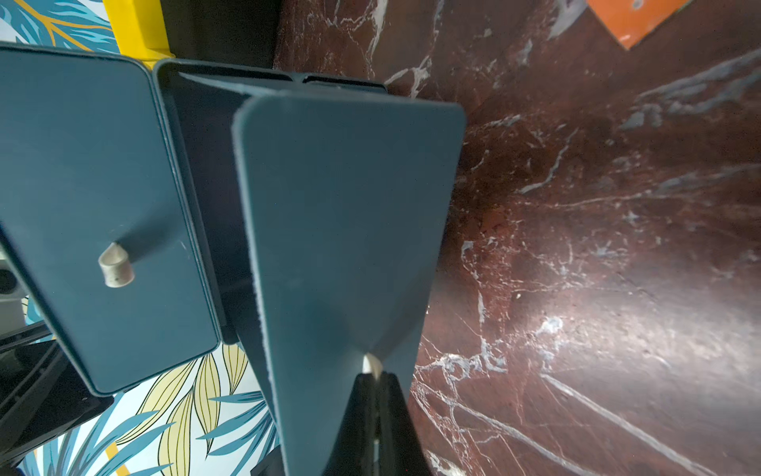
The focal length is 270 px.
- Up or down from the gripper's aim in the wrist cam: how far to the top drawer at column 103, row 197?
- Should be 4.2 cm up.
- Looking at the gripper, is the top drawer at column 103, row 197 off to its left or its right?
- Left.
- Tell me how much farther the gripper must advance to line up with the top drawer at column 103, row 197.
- Something like 6.8 cm.
